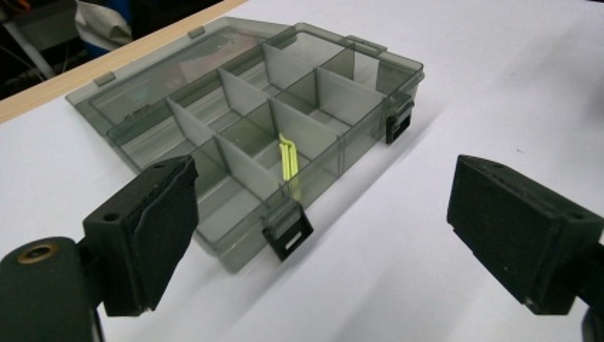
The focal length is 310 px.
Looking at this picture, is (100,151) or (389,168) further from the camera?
(100,151)

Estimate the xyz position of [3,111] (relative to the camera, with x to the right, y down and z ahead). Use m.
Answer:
(-0.325, -0.065, 0.334)

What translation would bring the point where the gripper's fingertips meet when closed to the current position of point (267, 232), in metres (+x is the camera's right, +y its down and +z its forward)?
(-0.029, 0.031, 0.054)

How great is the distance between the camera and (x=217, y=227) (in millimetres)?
201

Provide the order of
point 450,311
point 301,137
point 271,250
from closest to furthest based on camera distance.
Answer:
point 450,311 → point 271,250 → point 301,137

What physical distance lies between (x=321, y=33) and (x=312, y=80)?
0.067 m

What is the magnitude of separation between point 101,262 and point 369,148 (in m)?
0.195

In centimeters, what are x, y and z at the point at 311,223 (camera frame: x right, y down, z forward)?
(0.6, 3.3, 19.8)

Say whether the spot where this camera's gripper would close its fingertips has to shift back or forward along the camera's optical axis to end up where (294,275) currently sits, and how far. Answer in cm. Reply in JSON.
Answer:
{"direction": "forward", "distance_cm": 6.4}

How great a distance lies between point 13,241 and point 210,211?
0.133m

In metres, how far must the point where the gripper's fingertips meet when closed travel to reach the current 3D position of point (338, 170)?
0.100

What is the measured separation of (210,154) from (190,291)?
8.4cm

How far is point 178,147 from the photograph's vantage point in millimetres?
254

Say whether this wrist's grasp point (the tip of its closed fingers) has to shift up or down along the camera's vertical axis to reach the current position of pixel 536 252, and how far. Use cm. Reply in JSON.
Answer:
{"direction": "down", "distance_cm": 1.7}

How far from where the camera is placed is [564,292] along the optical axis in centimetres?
6.8

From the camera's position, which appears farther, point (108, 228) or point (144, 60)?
point (144, 60)

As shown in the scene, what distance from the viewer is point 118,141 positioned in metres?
0.218

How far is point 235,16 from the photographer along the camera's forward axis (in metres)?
0.405

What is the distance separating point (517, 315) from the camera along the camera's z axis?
0.154 metres

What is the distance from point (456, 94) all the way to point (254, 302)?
234 millimetres

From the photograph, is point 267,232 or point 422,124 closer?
point 267,232

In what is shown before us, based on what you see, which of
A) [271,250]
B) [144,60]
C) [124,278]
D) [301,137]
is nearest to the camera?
[124,278]

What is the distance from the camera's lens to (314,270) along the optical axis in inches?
6.98

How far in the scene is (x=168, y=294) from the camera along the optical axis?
17.4 cm

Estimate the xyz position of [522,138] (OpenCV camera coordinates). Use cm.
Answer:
(16.5, -2.4, 23.0)

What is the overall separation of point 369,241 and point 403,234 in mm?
21

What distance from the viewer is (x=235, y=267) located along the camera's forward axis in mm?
175
